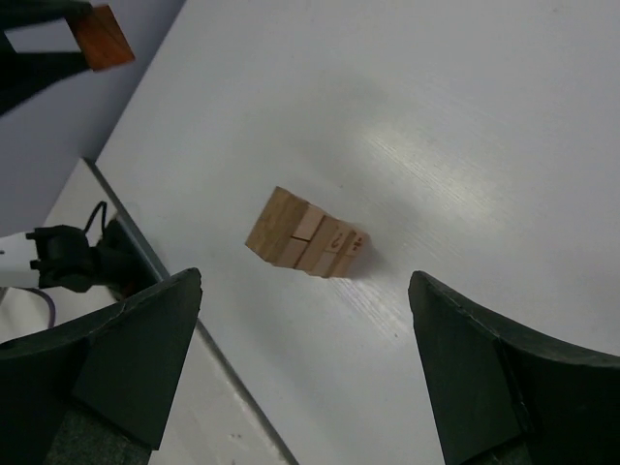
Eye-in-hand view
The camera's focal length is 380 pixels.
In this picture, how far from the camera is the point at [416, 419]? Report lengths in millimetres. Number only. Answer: 380
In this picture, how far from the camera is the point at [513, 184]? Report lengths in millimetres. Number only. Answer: 367
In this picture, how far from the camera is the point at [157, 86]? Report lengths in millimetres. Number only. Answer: 692
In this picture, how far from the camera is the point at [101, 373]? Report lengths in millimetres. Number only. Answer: 82
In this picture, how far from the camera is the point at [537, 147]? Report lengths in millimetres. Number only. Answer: 361
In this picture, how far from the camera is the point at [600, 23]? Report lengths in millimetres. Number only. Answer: 349
